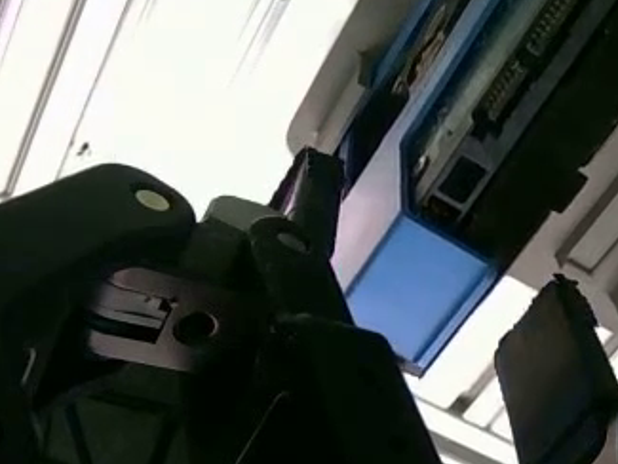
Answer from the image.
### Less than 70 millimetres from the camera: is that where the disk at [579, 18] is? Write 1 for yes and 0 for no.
0

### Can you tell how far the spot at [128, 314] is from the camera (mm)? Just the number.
99

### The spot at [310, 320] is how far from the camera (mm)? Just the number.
92

